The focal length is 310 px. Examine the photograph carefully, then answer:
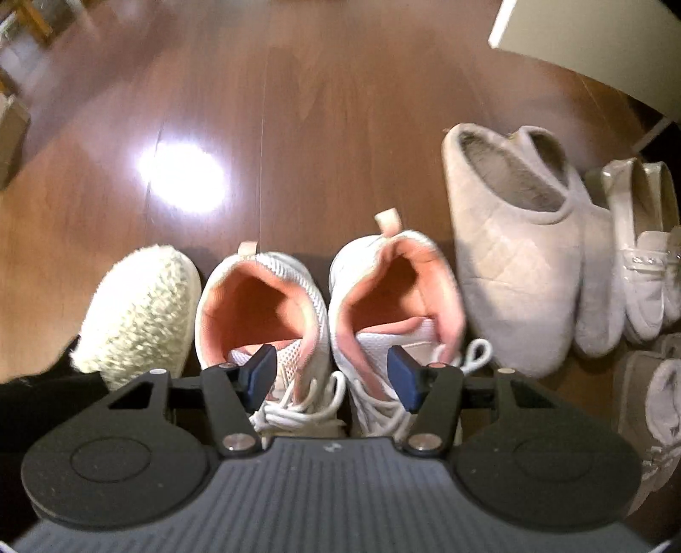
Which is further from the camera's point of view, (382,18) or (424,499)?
(382,18)

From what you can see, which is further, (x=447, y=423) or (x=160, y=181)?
(x=160, y=181)

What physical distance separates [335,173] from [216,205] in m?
0.133

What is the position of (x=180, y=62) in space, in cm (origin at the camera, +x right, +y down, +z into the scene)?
(-25.2, -35.1, 39.5)

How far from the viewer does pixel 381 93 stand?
35.9 centimetres

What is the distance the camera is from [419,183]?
0.323 metres

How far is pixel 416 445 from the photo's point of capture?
0.184ft

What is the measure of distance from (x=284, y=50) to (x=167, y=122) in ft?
0.667

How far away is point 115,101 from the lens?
1.251 ft

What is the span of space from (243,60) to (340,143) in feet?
0.751

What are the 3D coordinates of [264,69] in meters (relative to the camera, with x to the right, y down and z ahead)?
(-0.097, -0.290, 0.376)

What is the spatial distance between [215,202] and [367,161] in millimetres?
172

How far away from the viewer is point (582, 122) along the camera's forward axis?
0.356 metres

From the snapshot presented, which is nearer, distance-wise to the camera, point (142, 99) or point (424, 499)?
point (424, 499)

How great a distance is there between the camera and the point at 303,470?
50mm

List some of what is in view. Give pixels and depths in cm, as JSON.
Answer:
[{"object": "wooden floor", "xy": [298, 106], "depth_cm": 35.4}]

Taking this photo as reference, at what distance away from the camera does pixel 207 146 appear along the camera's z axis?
343 millimetres

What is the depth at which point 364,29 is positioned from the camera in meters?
0.401
